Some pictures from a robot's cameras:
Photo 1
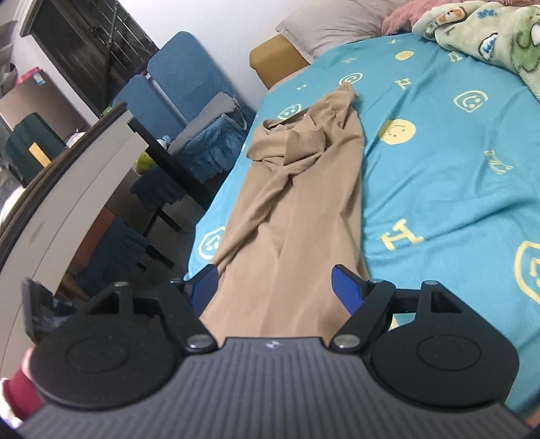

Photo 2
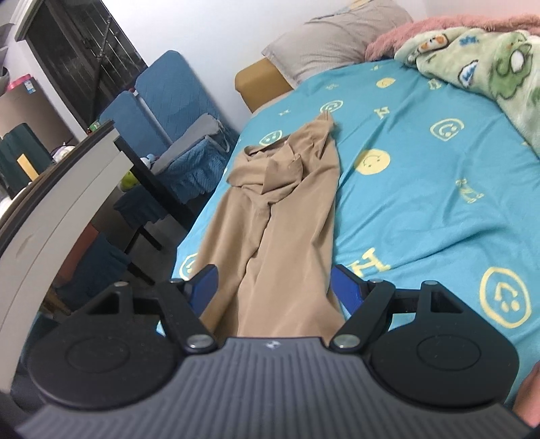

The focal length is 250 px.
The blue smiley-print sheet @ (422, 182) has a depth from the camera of 0.323 m.
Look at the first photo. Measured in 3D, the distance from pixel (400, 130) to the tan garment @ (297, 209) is 0.220 m.
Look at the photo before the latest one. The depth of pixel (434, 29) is 0.458 m.
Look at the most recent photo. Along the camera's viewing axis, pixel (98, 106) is 1.394 m out.
